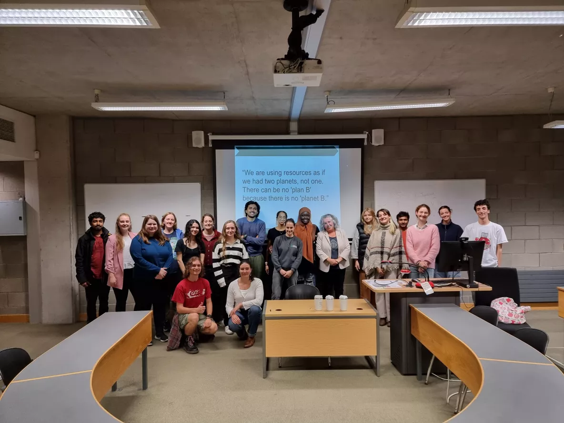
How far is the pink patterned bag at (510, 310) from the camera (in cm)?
325.6
